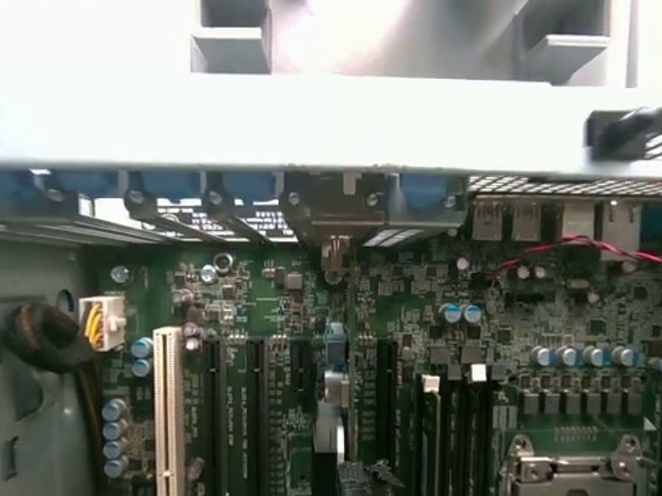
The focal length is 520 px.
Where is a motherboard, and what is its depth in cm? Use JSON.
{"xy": [480, 362], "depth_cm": 24.8}
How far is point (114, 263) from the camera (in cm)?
24.2
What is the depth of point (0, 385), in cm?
18.2
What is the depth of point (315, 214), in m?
0.14
